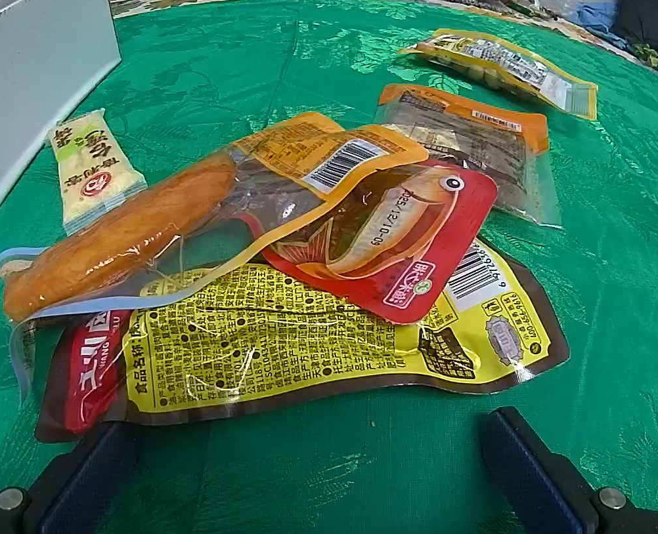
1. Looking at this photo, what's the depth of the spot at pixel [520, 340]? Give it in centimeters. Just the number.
11.1
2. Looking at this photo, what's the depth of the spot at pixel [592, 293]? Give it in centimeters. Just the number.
14.2
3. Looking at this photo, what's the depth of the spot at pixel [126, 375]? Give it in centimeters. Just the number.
10.1
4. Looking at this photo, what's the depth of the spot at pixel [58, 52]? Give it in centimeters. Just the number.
20.0
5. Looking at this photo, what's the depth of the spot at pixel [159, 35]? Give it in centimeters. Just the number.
33.1
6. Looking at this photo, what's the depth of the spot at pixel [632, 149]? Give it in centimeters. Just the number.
23.1
